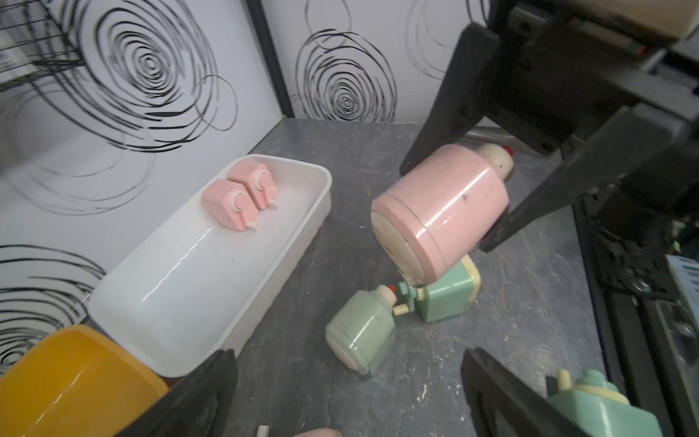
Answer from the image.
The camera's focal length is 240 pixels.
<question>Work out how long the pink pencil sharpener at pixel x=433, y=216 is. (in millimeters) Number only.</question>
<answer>87</answer>
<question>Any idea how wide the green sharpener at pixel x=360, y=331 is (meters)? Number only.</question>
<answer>0.085</answer>
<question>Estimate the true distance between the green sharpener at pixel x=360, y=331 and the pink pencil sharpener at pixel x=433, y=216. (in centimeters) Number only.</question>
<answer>16.2</answer>
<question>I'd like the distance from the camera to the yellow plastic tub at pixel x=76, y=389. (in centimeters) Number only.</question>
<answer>32.7</answer>
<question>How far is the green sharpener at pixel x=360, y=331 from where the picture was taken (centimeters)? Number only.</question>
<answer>24.0</answer>
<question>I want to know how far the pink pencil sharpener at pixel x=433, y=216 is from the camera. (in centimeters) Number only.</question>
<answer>11.9</answer>
